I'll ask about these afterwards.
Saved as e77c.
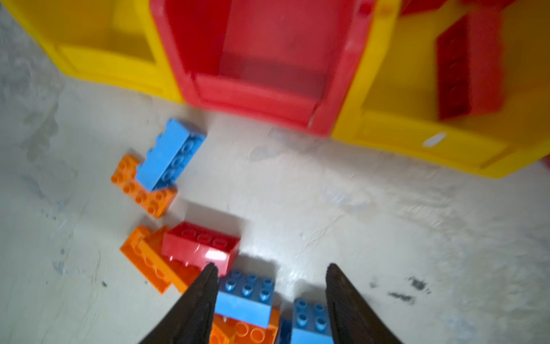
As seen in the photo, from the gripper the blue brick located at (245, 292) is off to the left.
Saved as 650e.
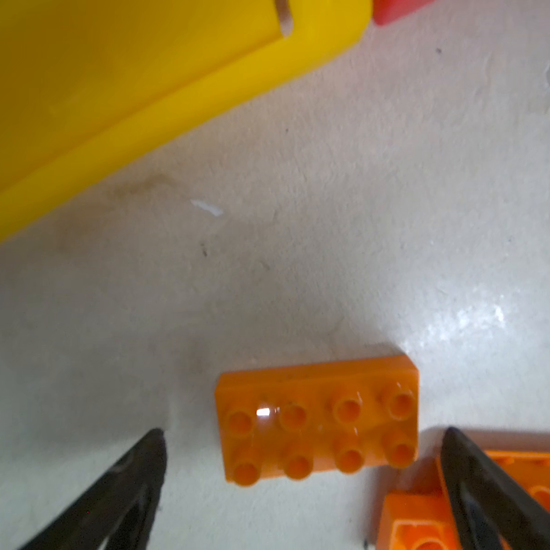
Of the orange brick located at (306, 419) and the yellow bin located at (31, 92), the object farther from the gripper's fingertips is the yellow bin.
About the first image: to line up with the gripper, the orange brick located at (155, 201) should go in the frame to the right.
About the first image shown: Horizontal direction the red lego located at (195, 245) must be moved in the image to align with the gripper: right.
